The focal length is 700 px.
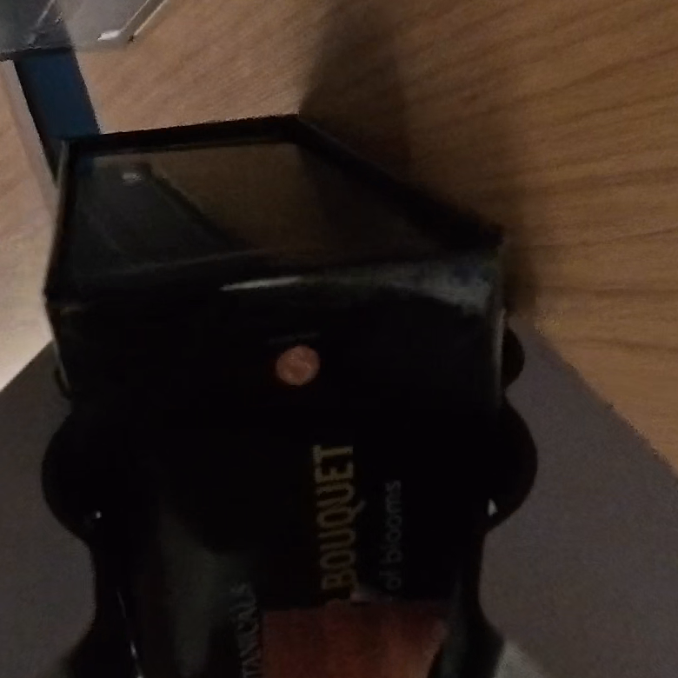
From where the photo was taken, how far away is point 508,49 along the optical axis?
0.438 ft

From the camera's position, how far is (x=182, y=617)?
0.103m

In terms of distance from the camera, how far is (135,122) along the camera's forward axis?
0.253m

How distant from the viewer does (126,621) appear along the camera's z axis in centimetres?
10.2

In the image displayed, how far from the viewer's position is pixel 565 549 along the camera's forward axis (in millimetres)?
81

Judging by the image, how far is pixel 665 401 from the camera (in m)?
0.131

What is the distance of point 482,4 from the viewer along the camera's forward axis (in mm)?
134

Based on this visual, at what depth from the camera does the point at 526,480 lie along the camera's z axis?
3.63 inches
